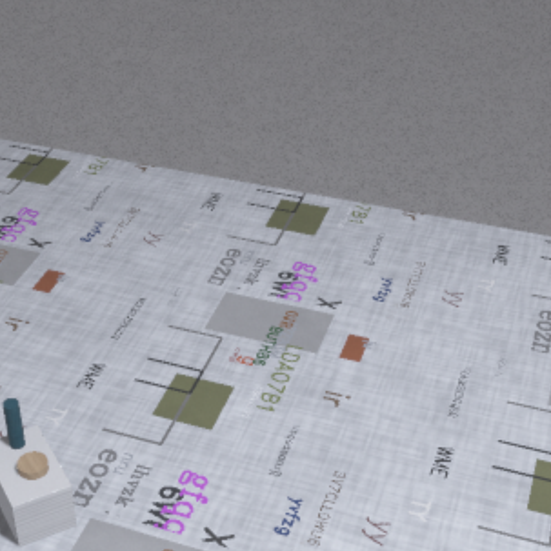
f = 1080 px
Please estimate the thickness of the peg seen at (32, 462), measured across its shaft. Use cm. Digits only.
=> 2.2
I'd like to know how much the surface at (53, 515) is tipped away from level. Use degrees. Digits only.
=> 90
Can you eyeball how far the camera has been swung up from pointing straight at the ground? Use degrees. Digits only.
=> 55
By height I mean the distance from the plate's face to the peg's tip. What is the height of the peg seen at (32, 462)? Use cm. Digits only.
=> 0.7
